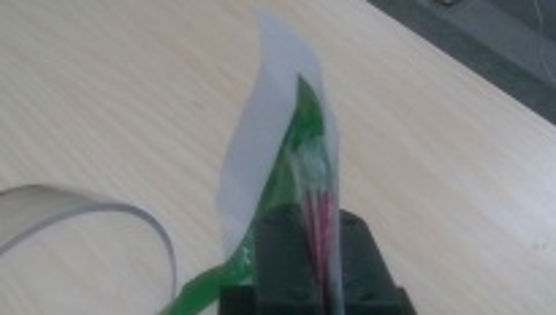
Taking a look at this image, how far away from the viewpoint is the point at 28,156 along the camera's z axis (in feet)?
1.15

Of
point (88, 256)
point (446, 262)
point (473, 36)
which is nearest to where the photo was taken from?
point (88, 256)

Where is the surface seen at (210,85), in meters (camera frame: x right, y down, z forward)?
(-0.048, -0.049, 0.418)

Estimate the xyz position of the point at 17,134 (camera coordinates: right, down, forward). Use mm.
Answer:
(-162, -14, 360)

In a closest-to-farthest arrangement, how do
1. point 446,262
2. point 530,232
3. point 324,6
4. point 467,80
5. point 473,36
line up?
point 446,262
point 530,232
point 467,80
point 324,6
point 473,36

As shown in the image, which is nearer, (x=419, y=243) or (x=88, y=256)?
(x=88, y=256)

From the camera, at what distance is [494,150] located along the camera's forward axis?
420 millimetres

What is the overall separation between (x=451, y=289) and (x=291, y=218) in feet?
0.83

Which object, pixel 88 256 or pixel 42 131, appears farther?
pixel 42 131

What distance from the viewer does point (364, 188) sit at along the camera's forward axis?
0.38 m

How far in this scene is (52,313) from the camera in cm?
28.5

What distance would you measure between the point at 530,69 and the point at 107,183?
4.990 feet

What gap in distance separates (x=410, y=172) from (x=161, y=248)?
0.17 m

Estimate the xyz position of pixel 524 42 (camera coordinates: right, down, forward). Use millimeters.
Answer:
(686, -317, 1712)

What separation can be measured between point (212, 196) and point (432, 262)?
0.442 feet

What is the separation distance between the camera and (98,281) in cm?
30.3

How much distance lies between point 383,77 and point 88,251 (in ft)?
0.84

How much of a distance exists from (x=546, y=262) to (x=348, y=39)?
0.741 ft

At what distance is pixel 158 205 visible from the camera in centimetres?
34.3

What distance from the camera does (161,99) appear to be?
0.40 m

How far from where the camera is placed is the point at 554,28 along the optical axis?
5.852ft

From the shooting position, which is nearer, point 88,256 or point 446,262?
point 88,256

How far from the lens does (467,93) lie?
46.0 centimetres
